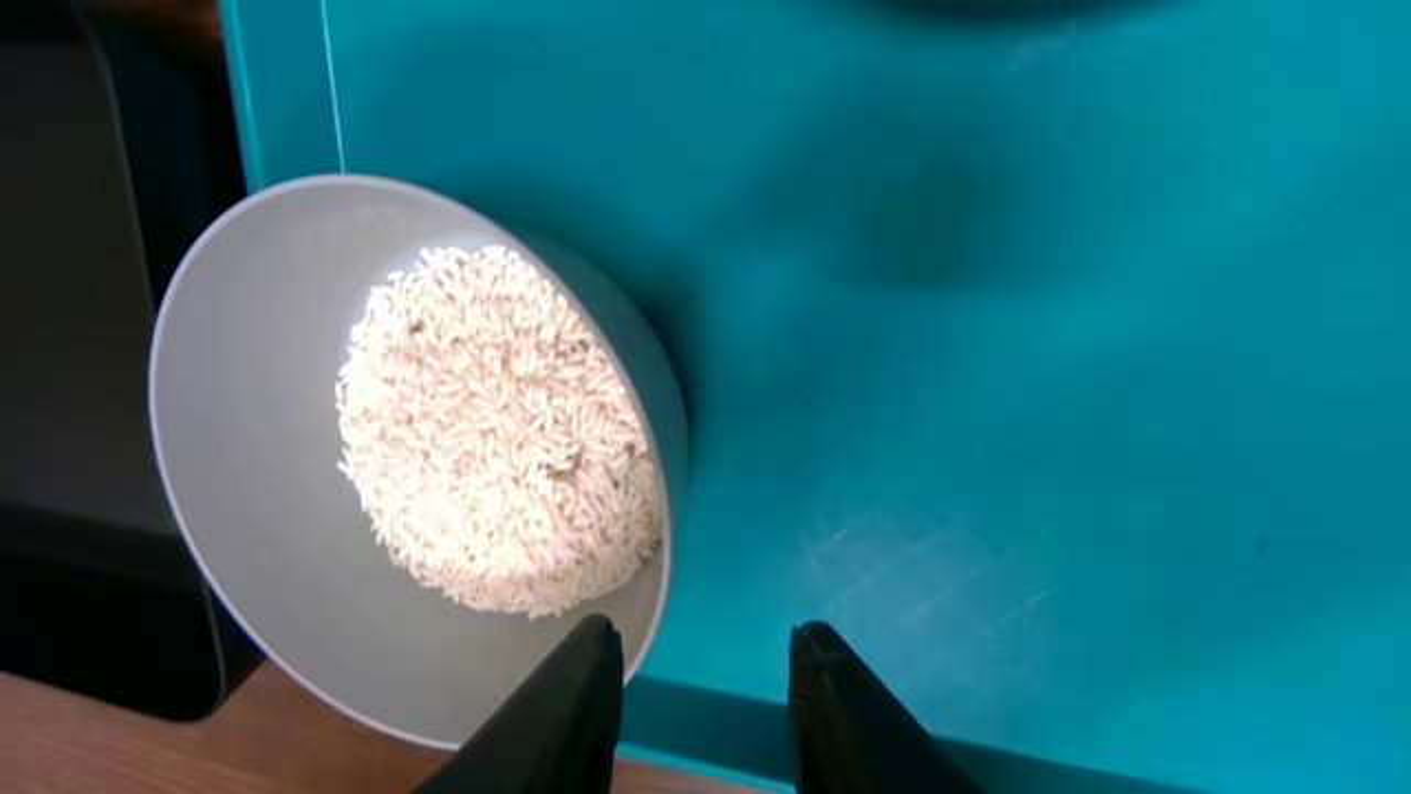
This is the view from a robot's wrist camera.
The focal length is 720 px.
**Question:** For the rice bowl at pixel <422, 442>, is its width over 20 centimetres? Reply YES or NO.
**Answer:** NO

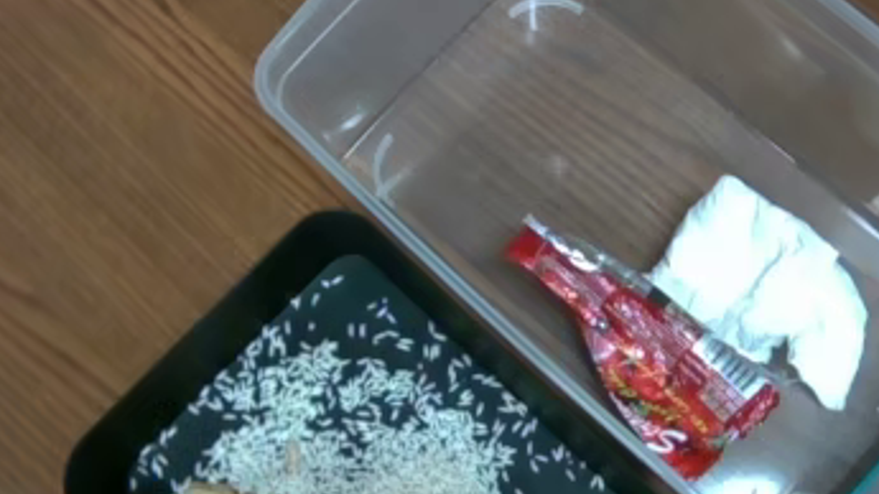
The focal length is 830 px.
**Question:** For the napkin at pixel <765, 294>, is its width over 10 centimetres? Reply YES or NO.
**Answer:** NO

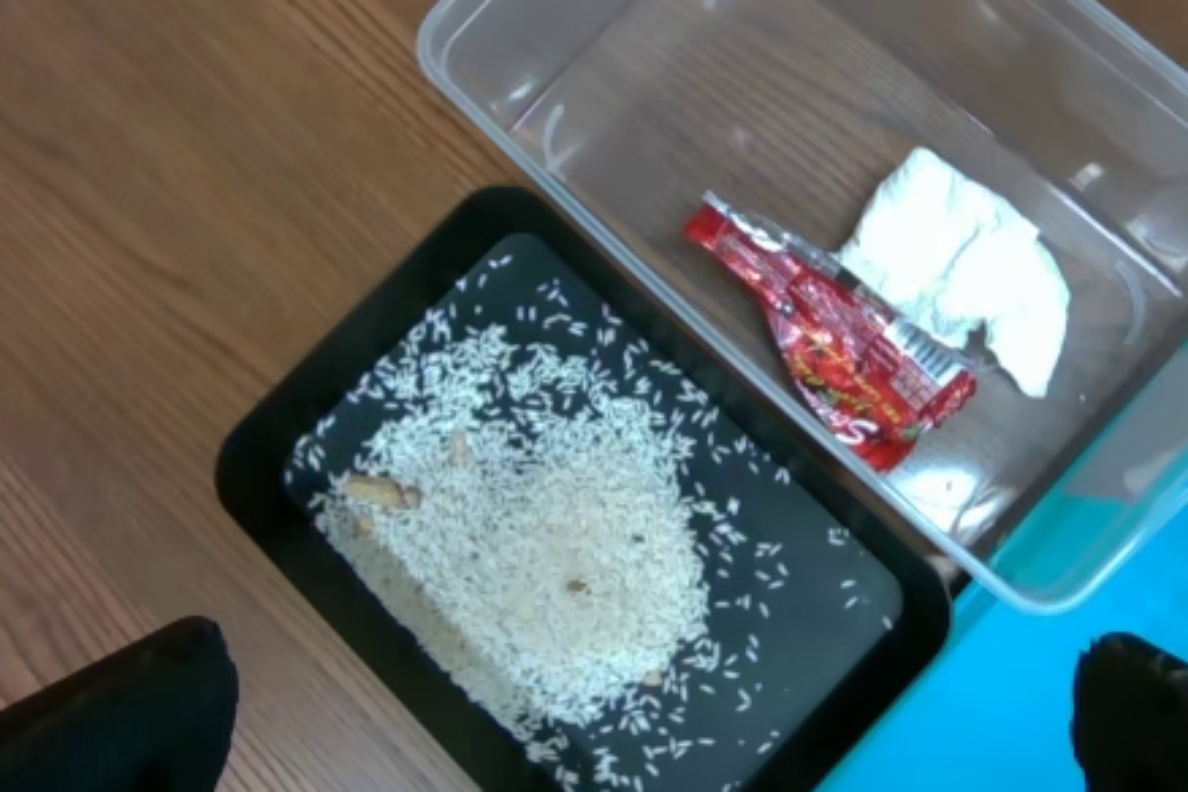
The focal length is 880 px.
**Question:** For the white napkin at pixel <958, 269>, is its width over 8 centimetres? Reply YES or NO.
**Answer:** NO

